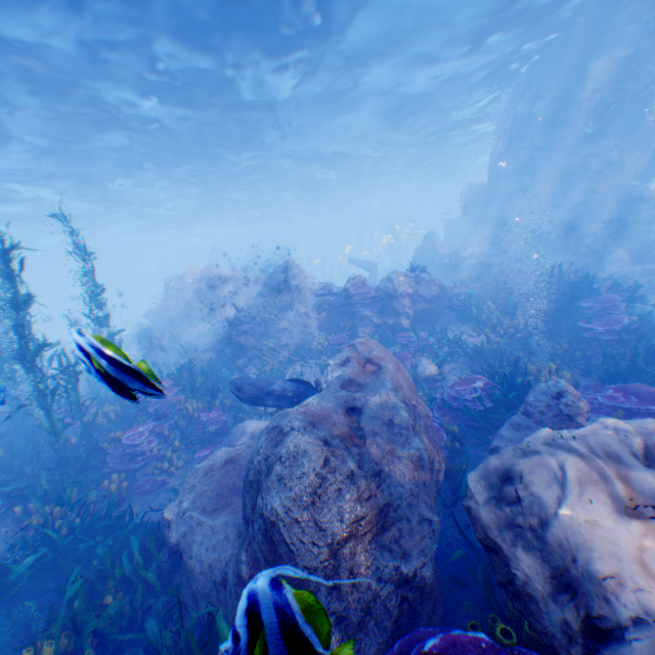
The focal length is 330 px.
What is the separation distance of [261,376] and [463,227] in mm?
26928

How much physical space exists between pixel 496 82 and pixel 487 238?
31.0 ft

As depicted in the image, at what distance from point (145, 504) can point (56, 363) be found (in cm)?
2773

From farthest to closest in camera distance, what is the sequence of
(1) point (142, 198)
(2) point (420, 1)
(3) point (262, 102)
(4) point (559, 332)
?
(1) point (142, 198) > (3) point (262, 102) > (2) point (420, 1) > (4) point (559, 332)

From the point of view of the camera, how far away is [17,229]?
31312mm

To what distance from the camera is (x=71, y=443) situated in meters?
9.41

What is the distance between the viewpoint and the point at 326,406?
18.2 feet

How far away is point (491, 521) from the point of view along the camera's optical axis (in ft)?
9.43

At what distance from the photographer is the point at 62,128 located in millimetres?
15734

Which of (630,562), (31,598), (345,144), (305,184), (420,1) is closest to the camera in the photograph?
(630,562)

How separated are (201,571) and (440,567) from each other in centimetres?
352

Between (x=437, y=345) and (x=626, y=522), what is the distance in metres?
8.62

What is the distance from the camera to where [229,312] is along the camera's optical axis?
21.5 meters

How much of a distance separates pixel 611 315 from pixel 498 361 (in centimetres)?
389

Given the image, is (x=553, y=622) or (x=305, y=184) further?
(x=305, y=184)

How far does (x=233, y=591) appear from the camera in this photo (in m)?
4.29

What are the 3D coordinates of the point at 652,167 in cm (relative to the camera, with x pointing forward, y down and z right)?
(1812, -886, 1798)

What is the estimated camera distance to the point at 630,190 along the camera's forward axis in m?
16.1

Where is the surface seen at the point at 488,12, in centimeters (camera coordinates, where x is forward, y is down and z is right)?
(1317, -1266, 648)

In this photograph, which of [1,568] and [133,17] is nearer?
[1,568]

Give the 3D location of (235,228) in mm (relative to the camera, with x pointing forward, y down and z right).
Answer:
(54125, -16322, -15138)

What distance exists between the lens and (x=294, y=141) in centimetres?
2253

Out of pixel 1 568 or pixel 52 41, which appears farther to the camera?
pixel 52 41
